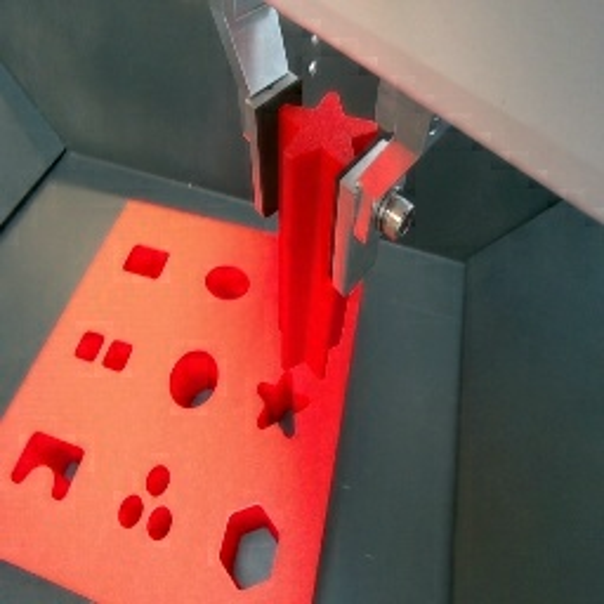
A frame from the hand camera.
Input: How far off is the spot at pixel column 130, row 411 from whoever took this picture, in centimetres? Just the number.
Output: 25.8
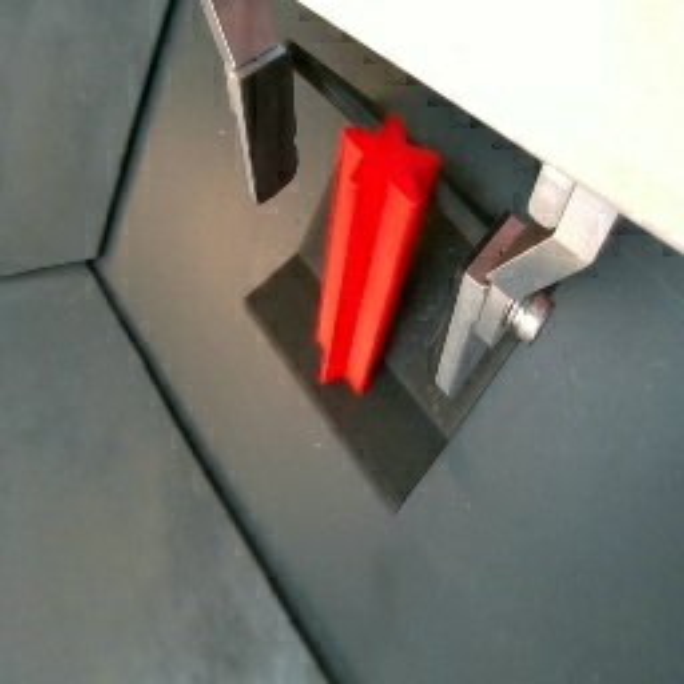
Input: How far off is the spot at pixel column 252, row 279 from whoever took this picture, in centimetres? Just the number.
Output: 28.1
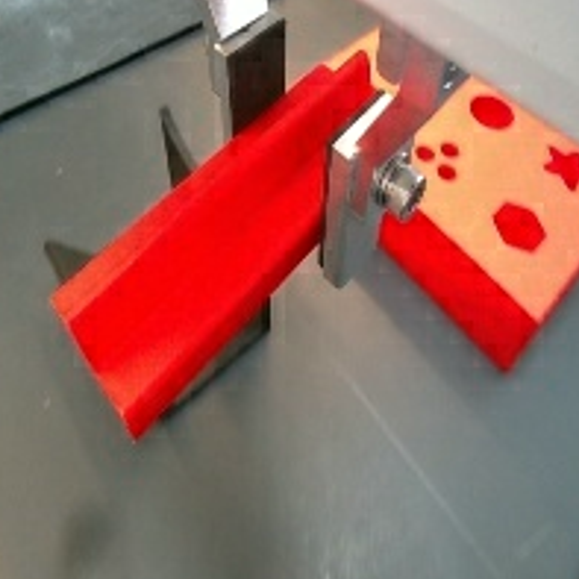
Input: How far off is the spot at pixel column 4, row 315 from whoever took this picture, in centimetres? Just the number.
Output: 32.2
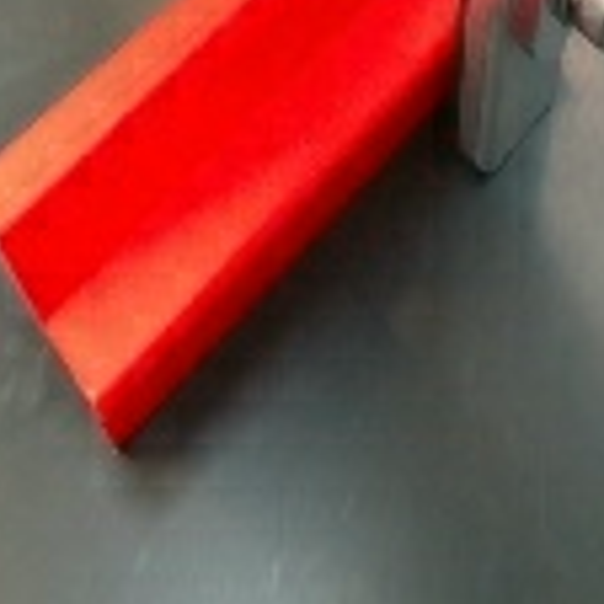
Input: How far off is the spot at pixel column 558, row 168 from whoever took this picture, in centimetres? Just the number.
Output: 13.4
